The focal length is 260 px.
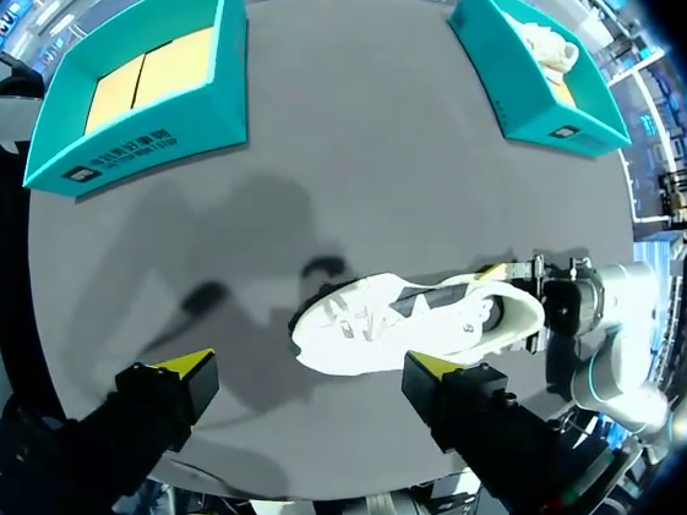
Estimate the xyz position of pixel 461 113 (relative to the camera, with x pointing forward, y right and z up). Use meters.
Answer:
(0.337, 0.192, 0.229)

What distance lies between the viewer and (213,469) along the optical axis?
0.30 meters

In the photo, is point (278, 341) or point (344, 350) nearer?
point (344, 350)

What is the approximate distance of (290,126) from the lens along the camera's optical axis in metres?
0.31

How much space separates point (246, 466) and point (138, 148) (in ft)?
1.67

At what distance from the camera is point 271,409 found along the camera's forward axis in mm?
313

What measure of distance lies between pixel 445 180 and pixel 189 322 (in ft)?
1.33

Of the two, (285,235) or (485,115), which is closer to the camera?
(285,235)

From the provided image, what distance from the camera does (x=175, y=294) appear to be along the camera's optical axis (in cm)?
30.0

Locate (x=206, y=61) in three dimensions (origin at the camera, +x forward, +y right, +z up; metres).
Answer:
(0.293, -0.218, 0.330)

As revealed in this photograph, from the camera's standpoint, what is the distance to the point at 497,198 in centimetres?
34.3

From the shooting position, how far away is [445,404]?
2.45 inches

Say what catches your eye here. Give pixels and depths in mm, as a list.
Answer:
- shoe (398, 324): 253 mm
- empty box (136, 158): 247 mm
- tabletop (343, 153): 320 mm

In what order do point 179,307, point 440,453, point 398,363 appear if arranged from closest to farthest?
point 398,363 < point 179,307 < point 440,453

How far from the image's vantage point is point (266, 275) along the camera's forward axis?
0.31 meters

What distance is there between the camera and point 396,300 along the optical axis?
10.72 inches

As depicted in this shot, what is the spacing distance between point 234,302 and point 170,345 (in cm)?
12.9

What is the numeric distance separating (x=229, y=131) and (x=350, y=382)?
14.22 inches
